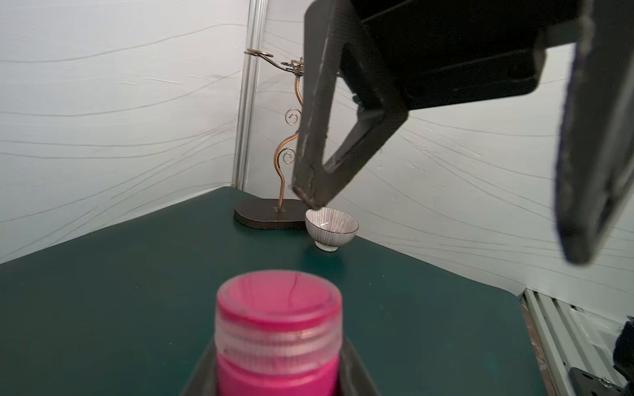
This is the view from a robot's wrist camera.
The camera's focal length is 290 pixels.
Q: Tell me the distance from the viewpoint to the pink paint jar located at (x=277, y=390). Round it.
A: Around 0.07 m.
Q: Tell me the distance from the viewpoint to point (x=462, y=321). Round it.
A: Around 0.52 m.
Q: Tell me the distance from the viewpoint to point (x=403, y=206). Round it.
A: Around 0.71 m.
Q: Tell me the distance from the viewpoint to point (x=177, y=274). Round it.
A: Around 0.45 m.
